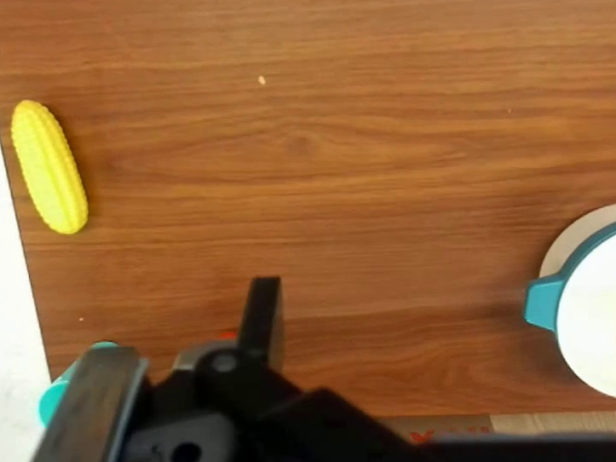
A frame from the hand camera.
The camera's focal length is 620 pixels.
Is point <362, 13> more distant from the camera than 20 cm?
Yes
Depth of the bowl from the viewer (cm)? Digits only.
42.7
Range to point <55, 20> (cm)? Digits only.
42.0
